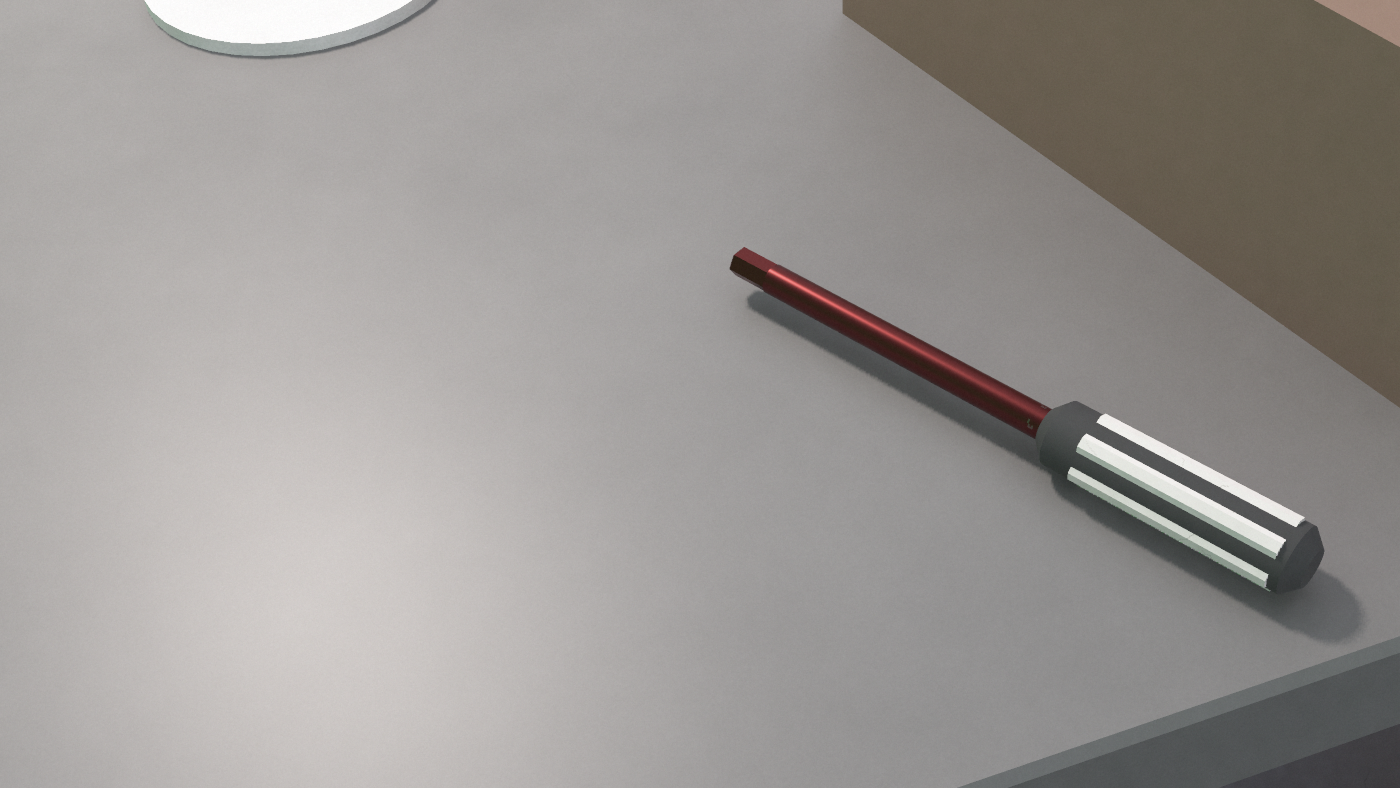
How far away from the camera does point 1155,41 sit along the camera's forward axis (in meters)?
0.359

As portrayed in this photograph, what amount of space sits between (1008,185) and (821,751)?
0.162 meters

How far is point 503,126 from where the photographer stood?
43.3cm

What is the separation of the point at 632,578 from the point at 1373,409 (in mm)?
153

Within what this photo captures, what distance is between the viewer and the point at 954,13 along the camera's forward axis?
0.415m

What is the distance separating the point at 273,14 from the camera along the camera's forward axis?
470 mm

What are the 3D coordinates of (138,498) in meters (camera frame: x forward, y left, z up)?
(0.350, 0.115, -0.021)

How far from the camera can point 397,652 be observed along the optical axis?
0.318m

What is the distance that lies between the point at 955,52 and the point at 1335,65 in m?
0.119

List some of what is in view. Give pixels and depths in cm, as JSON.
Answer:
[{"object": "screwdriver", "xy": [1086, 447], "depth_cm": 32.5}]

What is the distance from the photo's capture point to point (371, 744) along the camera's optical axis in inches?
11.98

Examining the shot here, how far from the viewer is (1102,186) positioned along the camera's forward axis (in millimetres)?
396

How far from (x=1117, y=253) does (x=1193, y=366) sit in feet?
0.125

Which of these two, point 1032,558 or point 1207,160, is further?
point 1207,160

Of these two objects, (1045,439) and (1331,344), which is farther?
(1331,344)

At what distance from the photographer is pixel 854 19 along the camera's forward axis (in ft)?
1.493

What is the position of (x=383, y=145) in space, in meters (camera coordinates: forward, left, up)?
(0.430, 0.080, 0.062)

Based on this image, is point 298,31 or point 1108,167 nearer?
point 1108,167
